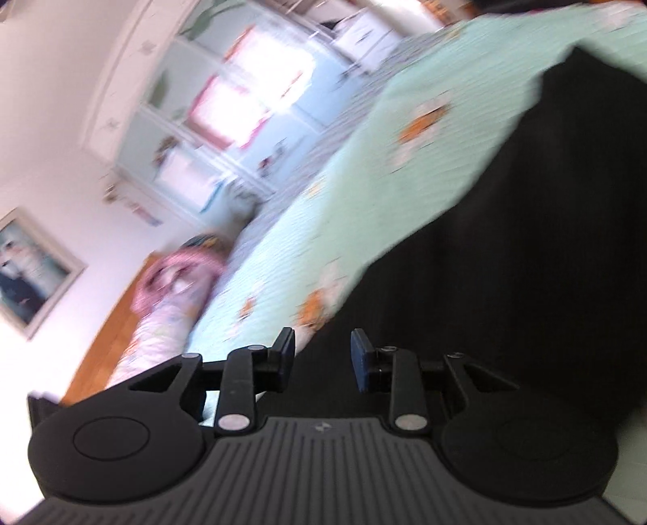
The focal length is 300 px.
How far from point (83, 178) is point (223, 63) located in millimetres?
1681

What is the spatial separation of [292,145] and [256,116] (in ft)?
1.304

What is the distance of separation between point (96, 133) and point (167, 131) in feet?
3.024

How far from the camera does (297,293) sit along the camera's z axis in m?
0.418

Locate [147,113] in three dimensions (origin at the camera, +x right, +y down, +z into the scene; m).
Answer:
(-1.640, -1.399, 2.170)

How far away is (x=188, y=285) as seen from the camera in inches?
60.58

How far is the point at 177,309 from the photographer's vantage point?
1.404 metres

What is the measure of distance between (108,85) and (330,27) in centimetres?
211.9

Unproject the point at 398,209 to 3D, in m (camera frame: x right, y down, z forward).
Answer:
(0.075, -0.058, 0.306)

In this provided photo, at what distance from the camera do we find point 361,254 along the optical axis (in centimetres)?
32.1

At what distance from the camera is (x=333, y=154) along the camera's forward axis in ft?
2.604

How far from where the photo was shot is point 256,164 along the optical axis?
2.504 m

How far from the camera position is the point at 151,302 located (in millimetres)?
1369

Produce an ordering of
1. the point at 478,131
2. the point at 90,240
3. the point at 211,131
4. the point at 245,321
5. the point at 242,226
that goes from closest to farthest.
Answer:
the point at 478,131 < the point at 245,321 < the point at 90,240 < the point at 211,131 < the point at 242,226

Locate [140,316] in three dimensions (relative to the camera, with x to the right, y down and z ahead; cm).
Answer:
(-95.1, 26.5, 133.0)

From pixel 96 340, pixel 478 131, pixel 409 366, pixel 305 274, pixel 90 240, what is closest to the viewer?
pixel 409 366

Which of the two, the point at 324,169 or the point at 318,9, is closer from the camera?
the point at 324,169

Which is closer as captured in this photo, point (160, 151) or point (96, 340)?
point (96, 340)

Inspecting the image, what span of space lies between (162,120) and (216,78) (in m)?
0.651

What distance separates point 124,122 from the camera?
85.93 inches

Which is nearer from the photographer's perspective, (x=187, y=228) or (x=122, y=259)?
(x=122, y=259)

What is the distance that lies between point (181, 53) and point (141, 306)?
2092 millimetres

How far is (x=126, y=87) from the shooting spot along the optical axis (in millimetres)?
1973
